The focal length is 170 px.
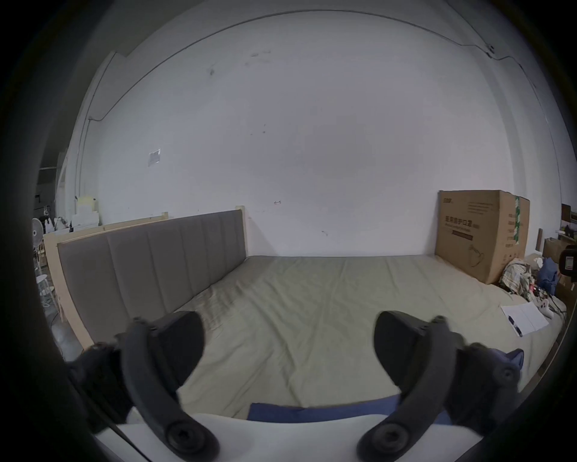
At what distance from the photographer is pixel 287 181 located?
1182 millimetres

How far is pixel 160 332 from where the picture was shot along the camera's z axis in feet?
0.16

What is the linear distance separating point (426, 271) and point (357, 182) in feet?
2.41

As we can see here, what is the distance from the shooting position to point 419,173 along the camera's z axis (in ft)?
3.19

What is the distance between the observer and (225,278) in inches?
34.58

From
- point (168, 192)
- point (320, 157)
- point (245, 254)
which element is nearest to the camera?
point (320, 157)

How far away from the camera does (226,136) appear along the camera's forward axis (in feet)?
3.96

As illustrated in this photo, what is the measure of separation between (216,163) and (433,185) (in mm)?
1742

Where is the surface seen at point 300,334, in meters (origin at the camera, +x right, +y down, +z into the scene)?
(0.036, 0.311, 0.453)

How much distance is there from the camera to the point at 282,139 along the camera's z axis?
3.715 ft

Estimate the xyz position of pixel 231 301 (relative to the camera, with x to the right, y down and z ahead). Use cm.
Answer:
(-23.9, 29.1, 64.6)

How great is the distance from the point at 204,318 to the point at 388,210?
124.6 centimetres

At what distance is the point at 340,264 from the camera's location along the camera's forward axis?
1.01 m

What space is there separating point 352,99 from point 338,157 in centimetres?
50.1

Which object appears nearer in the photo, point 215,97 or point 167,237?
point 167,237

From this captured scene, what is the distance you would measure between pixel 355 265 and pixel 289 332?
2.153 ft

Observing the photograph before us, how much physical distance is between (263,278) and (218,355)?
1.735 ft

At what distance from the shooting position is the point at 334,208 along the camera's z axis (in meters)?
1.15

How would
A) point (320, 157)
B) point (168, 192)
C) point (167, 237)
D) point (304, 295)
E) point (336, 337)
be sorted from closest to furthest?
1. point (336, 337)
2. point (167, 237)
3. point (304, 295)
4. point (320, 157)
5. point (168, 192)

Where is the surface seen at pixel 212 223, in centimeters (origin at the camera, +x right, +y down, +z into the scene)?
(-40.3, -4.2, 84.9)

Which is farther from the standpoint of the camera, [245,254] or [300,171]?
[245,254]

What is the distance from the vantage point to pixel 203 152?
4.160 ft

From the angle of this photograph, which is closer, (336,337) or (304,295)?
(336,337)
